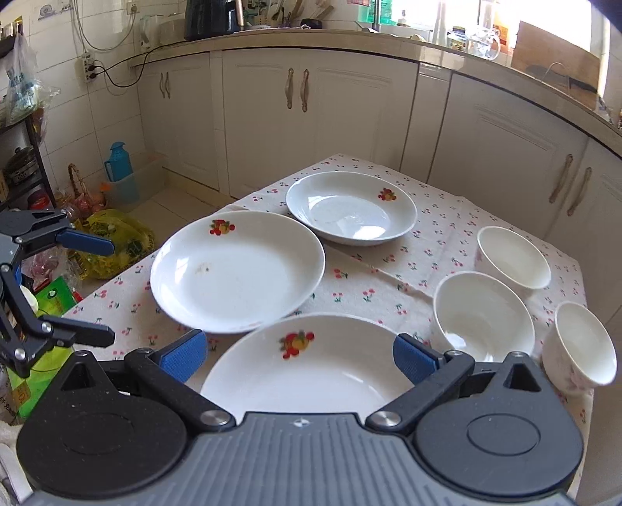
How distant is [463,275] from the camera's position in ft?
0.813

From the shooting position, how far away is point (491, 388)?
0.062 m

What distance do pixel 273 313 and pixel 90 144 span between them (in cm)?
171.9

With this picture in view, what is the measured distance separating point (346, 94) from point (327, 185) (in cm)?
46.6

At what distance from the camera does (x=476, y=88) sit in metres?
0.496

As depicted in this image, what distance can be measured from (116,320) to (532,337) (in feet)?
1.330

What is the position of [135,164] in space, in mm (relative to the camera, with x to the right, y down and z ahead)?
(-986, -608, 1445)

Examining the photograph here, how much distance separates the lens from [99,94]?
112.0cm

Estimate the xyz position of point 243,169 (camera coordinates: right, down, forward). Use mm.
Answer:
(-246, -407, 1157)

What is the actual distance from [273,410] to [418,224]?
1.081ft

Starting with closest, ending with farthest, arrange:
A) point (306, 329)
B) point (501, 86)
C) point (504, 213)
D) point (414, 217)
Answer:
point (306, 329)
point (414, 217)
point (501, 86)
point (504, 213)

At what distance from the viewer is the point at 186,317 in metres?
0.253

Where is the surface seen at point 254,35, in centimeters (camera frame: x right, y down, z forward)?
(-15.1, -74.4, 70.3)

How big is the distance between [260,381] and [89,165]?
176.5 centimetres

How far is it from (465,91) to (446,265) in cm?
50.0

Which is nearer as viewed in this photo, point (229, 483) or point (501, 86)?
point (229, 483)

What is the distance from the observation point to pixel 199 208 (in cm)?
141.6

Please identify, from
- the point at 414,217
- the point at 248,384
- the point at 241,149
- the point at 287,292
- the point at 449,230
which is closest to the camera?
the point at 248,384

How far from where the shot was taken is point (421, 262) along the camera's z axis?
0.343m

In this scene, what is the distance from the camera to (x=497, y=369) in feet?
0.251

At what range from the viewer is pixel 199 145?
4.085 ft

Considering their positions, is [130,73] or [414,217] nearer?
[414,217]

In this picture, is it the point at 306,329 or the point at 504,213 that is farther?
the point at 504,213
